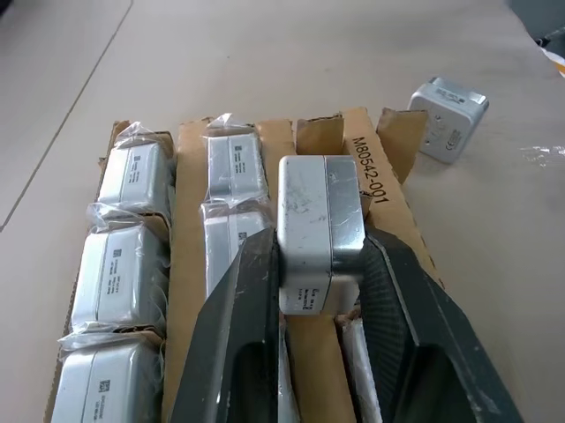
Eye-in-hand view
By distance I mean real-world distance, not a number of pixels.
measured distance the spot at pixel (443,118) to the spot at pixel (252,23) = 0.209 metres
the spot at pixel (165,32) or the spot at pixel (15,230) farther away = the spot at pixel (165,32)
depth order the spot at pixel (297,140) vs the spot at pixel (252,23) - farther = the spot at pixel (252,23)
